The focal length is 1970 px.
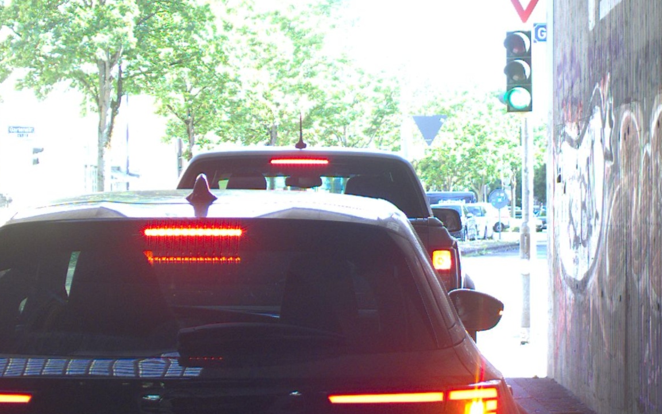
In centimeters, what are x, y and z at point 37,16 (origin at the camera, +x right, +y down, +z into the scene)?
(-855, -549, 5761)

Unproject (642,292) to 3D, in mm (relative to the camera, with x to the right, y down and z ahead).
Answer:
(1887, 518, 11902)

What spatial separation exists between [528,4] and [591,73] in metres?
5.39

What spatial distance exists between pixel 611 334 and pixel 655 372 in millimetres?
1768

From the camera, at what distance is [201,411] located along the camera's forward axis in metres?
4.54

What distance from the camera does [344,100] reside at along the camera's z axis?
3072 inches

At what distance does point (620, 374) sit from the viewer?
41.8ft

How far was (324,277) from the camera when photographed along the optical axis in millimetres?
5007

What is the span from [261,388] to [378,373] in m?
0.29

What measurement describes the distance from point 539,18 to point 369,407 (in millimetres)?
15239

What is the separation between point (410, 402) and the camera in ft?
15.0

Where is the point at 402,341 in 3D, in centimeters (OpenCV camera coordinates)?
(17, 32, 469)

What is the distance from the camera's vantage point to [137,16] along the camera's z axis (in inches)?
2131

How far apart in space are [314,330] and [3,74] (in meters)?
64.0

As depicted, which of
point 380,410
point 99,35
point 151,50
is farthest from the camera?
point 151,50

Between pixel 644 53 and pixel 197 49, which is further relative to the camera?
pixel 197 49

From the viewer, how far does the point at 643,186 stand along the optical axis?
11.8 metres

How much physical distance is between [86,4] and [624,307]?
160 feet

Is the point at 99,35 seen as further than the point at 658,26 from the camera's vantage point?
Yes

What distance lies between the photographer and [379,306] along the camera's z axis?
4900 millimetres

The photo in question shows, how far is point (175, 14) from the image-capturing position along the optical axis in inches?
2398

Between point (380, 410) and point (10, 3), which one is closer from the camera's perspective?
point (380, 410)

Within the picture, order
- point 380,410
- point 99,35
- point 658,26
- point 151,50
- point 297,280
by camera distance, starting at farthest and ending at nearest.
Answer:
point 151,50 → point 99,35 → point 658,26 → point 297,280 → point 380,410
